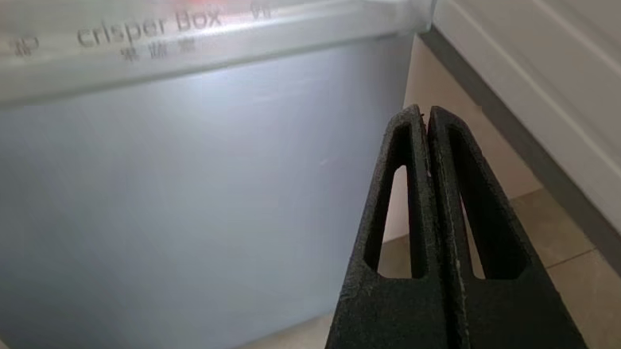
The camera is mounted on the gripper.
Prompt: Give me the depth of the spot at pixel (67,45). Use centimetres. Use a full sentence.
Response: Looking through the camera, the spot at pixel (67,45) is about 38.5cm away.

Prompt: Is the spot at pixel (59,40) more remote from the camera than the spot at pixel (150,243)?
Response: No

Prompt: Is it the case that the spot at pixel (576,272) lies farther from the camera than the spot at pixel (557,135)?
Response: Yes

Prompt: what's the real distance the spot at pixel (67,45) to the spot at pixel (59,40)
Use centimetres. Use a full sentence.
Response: The real-world distance between the spot at pixel (67,45) and the spot at pixel (59,40) is approximately 0.7cm.

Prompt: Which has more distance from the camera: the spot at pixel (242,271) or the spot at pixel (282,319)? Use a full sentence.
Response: As for the spot at pixel (282,319) and the spot at pixel (242,271), the farther away is the spot at pixel (282,319).

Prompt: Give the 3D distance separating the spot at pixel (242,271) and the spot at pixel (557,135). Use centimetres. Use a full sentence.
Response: From the spot at pixel (242,271) to the spot at pixel (557,135) it is 73.0cm.

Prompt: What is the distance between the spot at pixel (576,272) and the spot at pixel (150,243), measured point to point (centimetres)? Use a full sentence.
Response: The 3D distance between the spot at pixel (576,272) and the spot at pixel (150,243) comes to 92.7cm.

